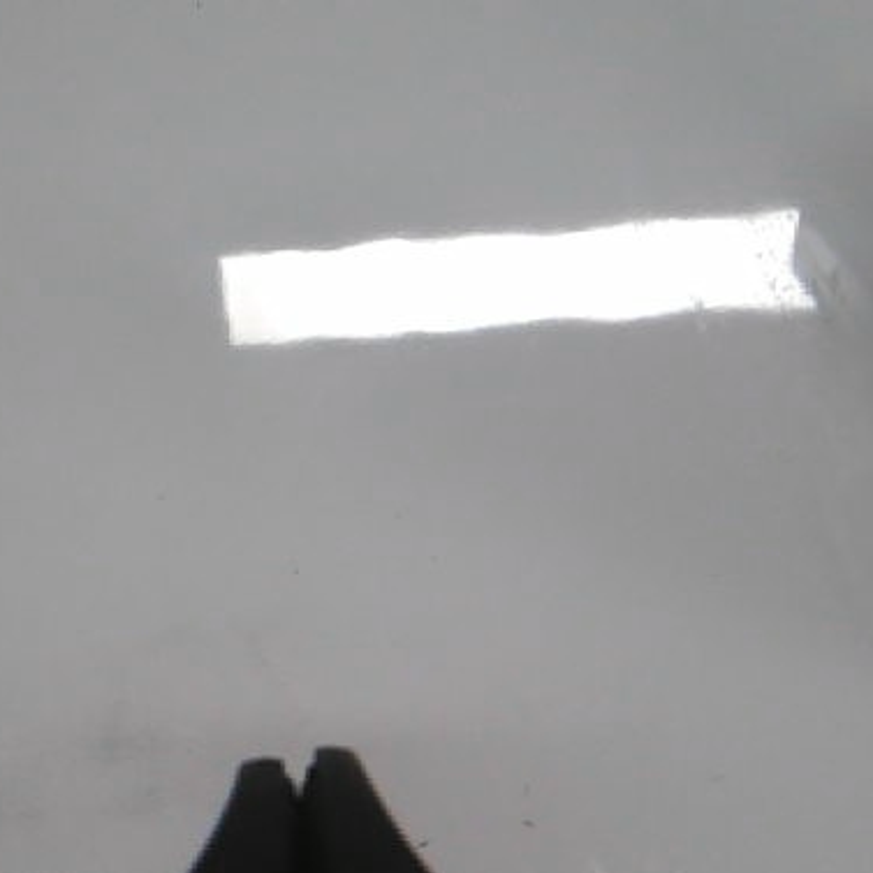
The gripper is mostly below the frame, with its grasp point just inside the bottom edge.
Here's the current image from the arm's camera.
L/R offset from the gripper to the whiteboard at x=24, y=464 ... 6.7 cm left
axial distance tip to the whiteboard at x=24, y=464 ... 16.7 cm
